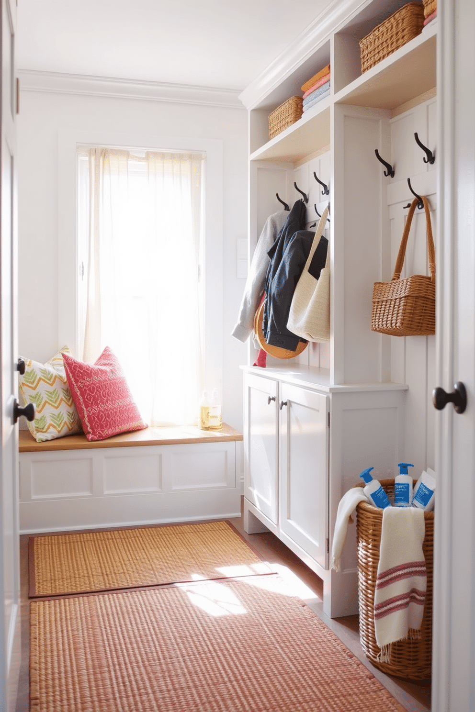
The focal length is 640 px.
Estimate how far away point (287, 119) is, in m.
3.066
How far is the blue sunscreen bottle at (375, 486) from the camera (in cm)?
218.9
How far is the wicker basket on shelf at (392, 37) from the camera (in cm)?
215.6
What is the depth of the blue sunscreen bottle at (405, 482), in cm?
215.6
